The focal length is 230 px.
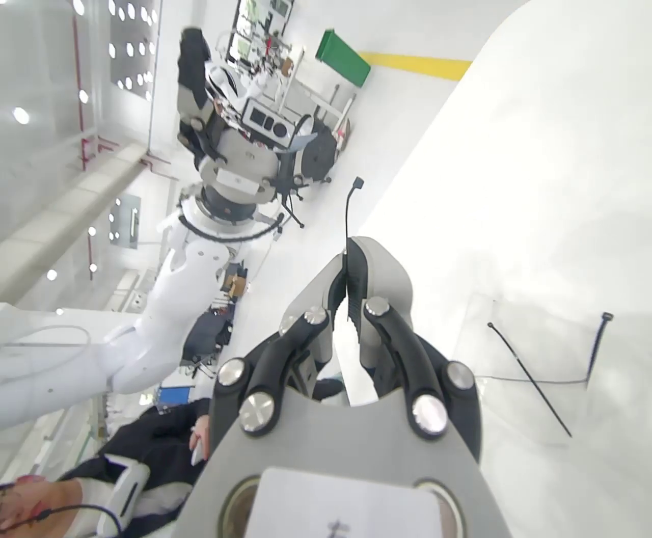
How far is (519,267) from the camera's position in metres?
0.230

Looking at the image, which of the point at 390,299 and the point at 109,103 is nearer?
the point at 390,299

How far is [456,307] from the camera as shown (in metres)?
0.273

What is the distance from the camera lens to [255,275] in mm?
3975

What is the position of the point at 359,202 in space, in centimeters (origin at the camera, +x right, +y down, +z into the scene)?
(10.9, -39.4, 182.7)

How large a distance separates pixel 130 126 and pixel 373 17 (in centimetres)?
601.7

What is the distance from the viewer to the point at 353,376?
38.5cm

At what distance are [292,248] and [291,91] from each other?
170.9cm

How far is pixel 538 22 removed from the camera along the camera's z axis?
0.930 ft

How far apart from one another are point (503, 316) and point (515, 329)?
0.62 inches

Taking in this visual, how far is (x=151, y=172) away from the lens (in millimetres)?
5446

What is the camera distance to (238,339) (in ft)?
12.910

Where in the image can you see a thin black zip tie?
(347, 214)

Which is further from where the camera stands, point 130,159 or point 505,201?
point 130,159

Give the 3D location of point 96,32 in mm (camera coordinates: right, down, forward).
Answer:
(-4699, -4126, 4196)

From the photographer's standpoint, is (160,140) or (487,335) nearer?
(487,335)

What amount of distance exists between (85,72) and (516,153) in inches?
292.16

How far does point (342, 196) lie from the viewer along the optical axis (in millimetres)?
2096
